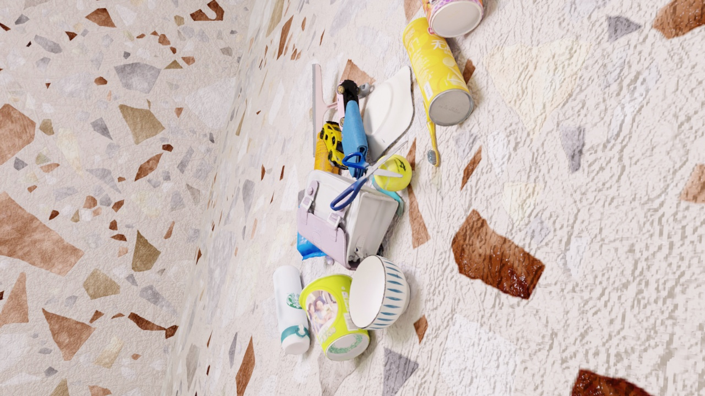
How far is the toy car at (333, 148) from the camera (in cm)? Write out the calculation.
Endpoints: (331, 120), (338, 168)
Physical size ≈ 10.6 cm
Size in the image = √((338 − 331)² + (168 − 120)²) = 49 px
Focal length ≈ 510 px
Distance from the camera = focal length × physical size / size in the image = 510 × 10.6 / 49 = 110.3 cm
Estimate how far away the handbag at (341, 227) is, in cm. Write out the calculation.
Endpoints: (300, 201), (383, 239)
Physical size ≈ 16.8 cm
Size in the image = √((383 − 300)² + (239 − 201)²) = 91 px
Distance from the camera = focal length × physical size / size in the image = 510 × 16.8 / 91 = 94.2 cm
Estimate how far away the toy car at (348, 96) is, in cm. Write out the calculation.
Endpoints: (338, 85), (342, 124)
Physical size ≈ 8.8 cm
Size in the image = √((342 − 338)² + (124 − 85)²) = 39 px
Distance from the camera = focal length × physical size / size in the image = 510 × 8.8 / 39 = 115.1 cm
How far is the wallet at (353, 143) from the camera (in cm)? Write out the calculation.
Endpoints: (348, 101), (360, 176)
Physical size ≈ 15.4 cm
Size in the image = √((360 − 348)² + (176 − 101)²) = 76 px
Distance from the camera = focal length × physical size / size in the image = 510 × 15.4 / 76 = 103.3 cm
